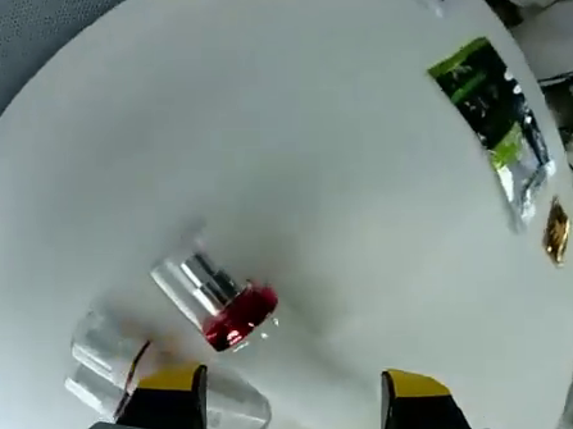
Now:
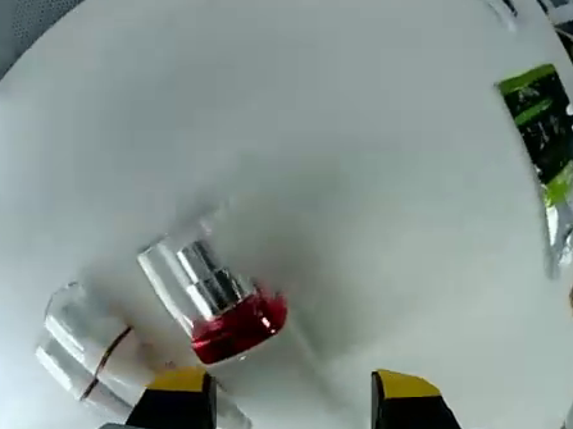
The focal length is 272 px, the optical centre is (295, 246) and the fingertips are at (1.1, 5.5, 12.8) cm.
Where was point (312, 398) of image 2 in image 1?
[317, 373]
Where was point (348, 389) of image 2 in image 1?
[347, 360]
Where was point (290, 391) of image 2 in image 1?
[295, 369]
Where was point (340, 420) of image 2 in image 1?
[347, 391]
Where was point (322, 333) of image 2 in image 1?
[313, 312]
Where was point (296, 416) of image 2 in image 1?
[307, 392]
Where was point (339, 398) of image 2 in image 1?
[341, 369]
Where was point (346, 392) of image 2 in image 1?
[346, 362]
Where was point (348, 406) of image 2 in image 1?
[351, 376]
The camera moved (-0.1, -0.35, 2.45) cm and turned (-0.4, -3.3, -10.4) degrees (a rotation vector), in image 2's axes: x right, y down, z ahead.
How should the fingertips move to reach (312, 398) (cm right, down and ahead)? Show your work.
In image 1: (317, 373)
Lens distortion: too large to triangulate
Depth ~ 13.7 cm
Right of the camera ~ 1.0 cm
Down from the camera ~ 8.6 cm
From the fingertips = (right, down, depth) - fingertips = (1.0, 8.6, 13.7) - (1.1, 5.5, 12.8) = (-0.1, 3.1, 0.9) cm
Between the fingers? no
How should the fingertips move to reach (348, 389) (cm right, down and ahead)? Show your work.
In image 1: (347, 360)
Lens distortion: too large to triangulate
Depth ~ 13.8 cm
Right of the camera ~ 3.0 cm
Down from the camera ~ 8.2 cm
From the fingertips = (right, down, depth) - fingertips = (3.0, 8.2, 13.8) - (1.1, 5.5, 12.8) = (1.9, 2.7, 1.0) cm
Between the fingers? no
